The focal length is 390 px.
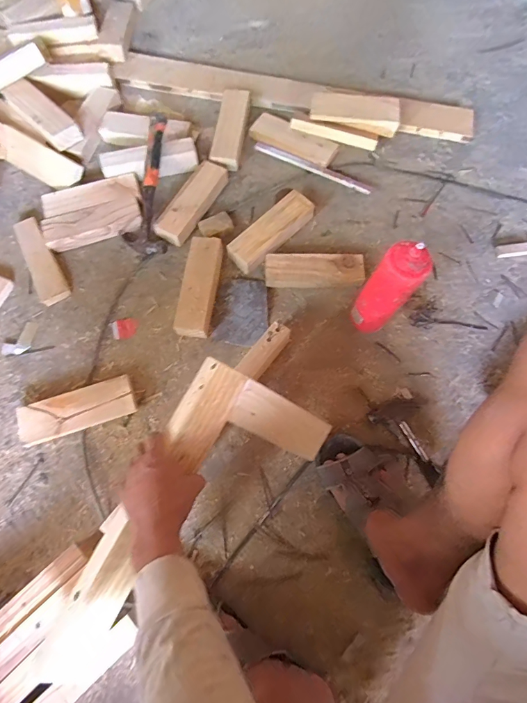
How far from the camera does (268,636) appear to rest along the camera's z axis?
0.592 meters

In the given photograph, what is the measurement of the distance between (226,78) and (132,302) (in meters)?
0.578

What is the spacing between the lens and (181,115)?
0.936 metres

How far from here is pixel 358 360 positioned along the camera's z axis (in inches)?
29.35

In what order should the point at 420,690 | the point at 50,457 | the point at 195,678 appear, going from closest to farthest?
1. the point at 195,678
2. the point at 420,690
3. the point at 50,457

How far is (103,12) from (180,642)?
140.6cm

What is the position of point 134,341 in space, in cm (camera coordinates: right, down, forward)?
(-24.7, -1.9, 75.2)

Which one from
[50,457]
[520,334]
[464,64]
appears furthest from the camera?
[464,64]

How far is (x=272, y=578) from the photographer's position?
0.623 metres

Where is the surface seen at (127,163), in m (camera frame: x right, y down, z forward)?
(-0.282, -0.389, 0.814)

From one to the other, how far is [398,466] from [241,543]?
29.8 centimetres

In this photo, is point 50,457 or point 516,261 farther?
point 516,261

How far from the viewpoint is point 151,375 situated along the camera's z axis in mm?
729

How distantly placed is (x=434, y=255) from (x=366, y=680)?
0.765m

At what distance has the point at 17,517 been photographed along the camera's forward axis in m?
0.650

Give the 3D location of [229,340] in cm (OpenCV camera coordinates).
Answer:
(-6.5, -2.2, 74.5)

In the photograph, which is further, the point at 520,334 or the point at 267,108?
the point at 267,108

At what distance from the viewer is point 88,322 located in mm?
758

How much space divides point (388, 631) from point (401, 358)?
451 millimetres

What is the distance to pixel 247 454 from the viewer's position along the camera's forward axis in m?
0.690

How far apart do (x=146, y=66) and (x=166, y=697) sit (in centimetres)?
116.2

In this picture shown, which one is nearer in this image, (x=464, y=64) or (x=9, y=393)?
(x=9, y=393)

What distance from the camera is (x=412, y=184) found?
876 millimetres
